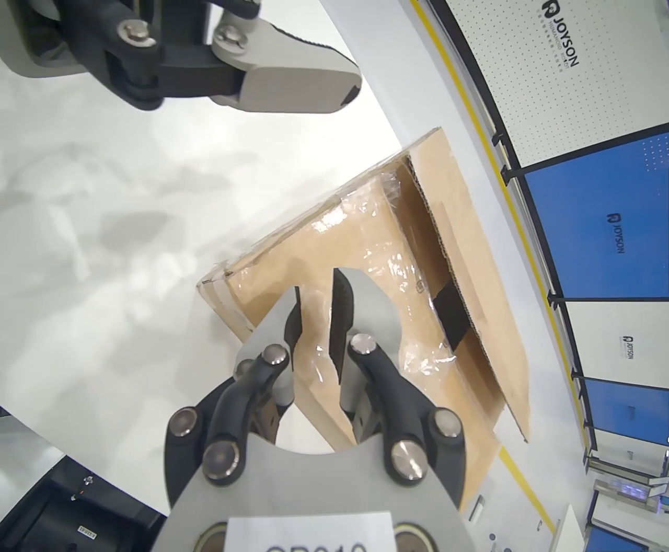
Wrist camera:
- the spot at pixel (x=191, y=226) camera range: 0.279 metres
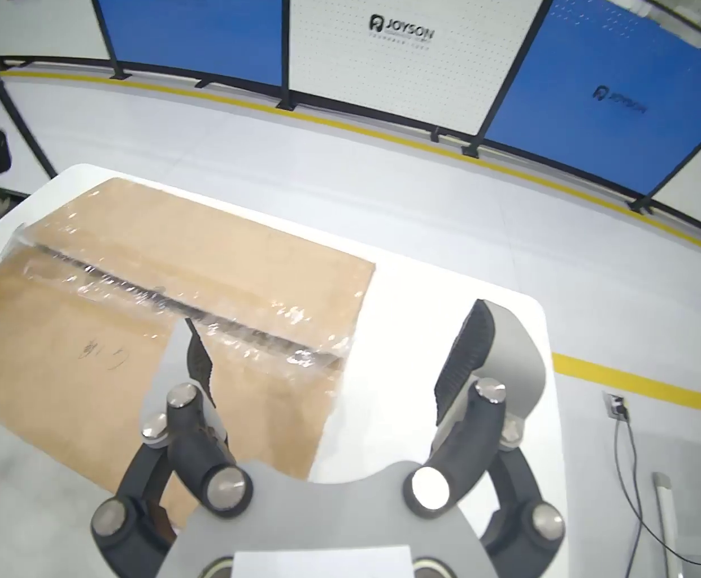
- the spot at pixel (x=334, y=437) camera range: 0.333 metres
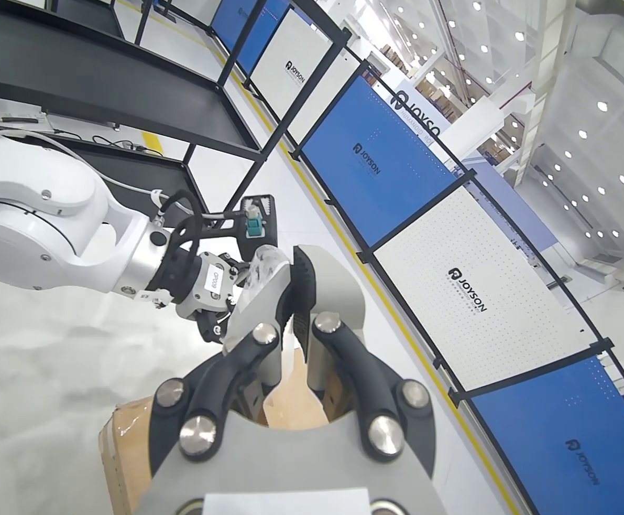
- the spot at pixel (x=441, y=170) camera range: 2.080 metres
